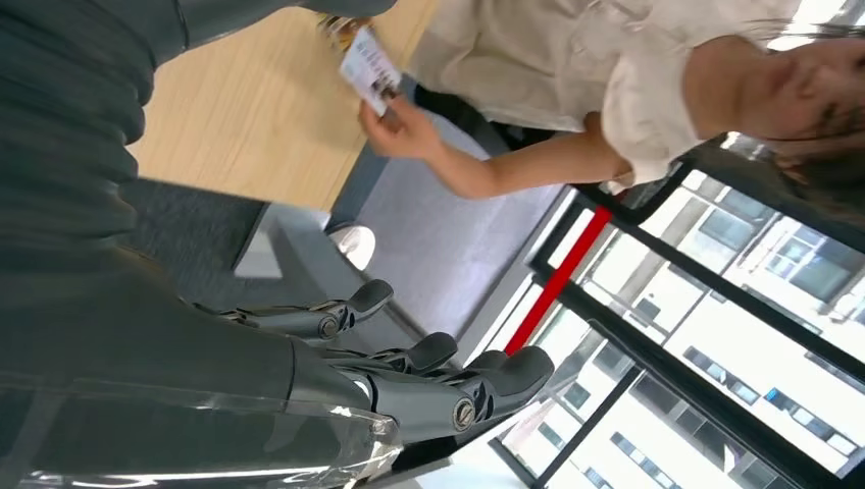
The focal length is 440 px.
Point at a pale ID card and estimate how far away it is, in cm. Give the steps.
Position in the image: (367, 68)
Endpoints: (354, 87), (388, 58)
Span in the image = √((388 - 354)² + (87 - 58)²) = 45 px
Real span ≈ 5.8 cm
Depth = focal length × real span / span in the image = 440 × 5.8 / 45 = 56.7 cm
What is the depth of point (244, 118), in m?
0.481
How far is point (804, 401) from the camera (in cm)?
247.6
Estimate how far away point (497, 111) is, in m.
0.825
